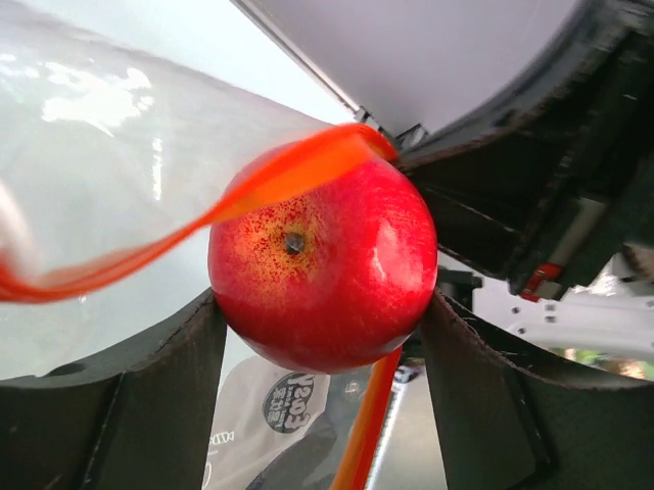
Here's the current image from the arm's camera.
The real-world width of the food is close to 7 centimeters.
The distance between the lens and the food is 11 centimeters.
